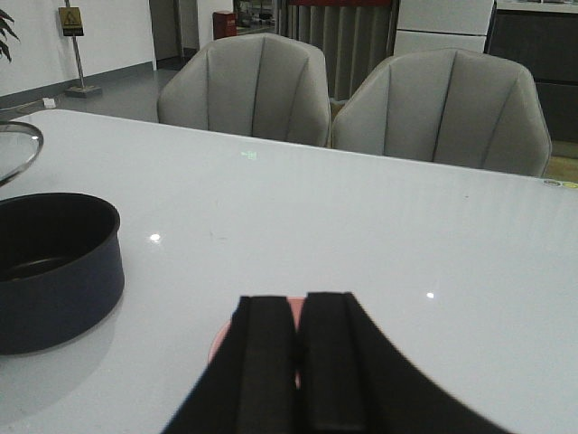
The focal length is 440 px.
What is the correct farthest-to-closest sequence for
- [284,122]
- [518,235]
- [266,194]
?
[284,122], [266,194], [518,235]

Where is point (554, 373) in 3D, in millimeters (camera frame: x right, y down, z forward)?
(237, 150, 402)

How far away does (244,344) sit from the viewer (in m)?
0.093

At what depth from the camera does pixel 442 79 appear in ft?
3.561

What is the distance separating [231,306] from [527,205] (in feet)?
1.630

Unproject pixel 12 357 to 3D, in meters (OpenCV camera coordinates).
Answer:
(-0.249, 0.133, 0.396)

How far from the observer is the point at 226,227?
61.3 cm

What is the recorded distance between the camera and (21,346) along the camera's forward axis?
1.280ft

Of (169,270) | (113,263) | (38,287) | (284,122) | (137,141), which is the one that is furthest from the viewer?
(284,122)

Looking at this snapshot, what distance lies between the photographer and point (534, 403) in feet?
1.224

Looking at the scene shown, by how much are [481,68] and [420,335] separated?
818 millimetres

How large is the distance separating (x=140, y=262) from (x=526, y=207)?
571 mm

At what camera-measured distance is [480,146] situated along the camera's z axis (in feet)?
3.408

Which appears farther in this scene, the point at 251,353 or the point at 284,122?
the point at 284,122

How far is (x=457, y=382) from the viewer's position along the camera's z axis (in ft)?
1.281

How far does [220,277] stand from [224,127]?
0.815m

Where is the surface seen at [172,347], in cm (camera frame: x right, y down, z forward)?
(-11.1, 13.0, 41.4)

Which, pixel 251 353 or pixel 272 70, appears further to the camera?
pixel 272 70

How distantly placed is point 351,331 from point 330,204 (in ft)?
1.919

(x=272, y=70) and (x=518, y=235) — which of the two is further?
(x=272, y=70)

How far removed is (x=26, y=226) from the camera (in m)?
0.495

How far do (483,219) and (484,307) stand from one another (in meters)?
0.209

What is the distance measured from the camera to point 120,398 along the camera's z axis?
36.5 centimetres
